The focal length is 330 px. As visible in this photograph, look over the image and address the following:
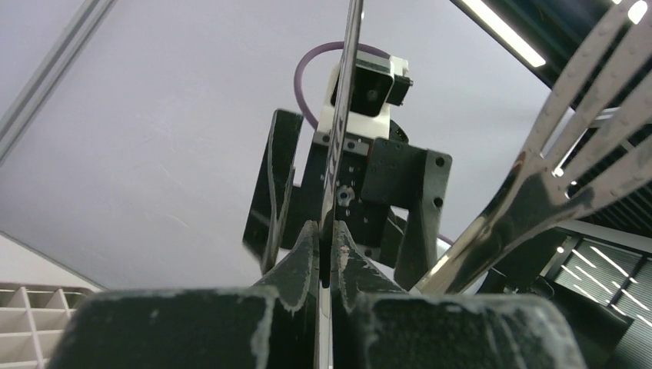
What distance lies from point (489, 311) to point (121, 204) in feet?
2.682

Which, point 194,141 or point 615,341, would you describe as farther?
point 615,341

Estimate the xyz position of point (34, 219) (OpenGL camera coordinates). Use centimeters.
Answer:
(-61.5, -7.0, -68.2)

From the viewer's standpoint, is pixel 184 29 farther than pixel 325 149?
Yes

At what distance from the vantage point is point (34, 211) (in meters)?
0.681

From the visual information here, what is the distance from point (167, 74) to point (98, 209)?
322 millimetres

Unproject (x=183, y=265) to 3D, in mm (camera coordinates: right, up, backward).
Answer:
(-331, -179, -739)

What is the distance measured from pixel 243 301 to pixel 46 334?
1.830ft

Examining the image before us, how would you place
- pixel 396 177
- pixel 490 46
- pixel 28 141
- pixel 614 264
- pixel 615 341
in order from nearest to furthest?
pixel 396 177, pixel 28 141, pixel 490 46, pixel 615 341, pixel 614 264

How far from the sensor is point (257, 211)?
0.774 ft

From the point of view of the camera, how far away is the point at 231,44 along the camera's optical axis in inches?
27.49

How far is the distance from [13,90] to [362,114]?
2.396 ft

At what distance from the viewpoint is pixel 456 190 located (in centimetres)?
80.6

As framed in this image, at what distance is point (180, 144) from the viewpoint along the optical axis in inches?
27.90

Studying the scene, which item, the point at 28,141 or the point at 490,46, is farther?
the point at 490,46

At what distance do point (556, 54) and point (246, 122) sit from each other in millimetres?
3041

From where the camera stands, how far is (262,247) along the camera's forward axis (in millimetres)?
221

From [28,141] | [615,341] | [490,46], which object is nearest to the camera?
[28,141]

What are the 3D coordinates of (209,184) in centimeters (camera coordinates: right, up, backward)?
(-26.7, 0.2, -72.8)

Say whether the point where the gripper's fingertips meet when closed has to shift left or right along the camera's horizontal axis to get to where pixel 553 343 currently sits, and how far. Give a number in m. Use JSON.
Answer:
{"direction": "right", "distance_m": 0.023}

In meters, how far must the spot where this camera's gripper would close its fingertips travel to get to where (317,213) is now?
0.100

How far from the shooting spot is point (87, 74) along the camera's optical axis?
2.186ft

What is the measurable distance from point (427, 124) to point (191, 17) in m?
0.562

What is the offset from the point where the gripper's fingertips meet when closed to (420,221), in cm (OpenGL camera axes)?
(6.2, -0.6, -7.3)

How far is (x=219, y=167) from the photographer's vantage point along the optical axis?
0.726m

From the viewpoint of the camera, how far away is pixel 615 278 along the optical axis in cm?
407.8

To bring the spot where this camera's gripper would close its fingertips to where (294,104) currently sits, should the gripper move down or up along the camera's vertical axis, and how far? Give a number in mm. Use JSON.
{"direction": "up", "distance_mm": 196}
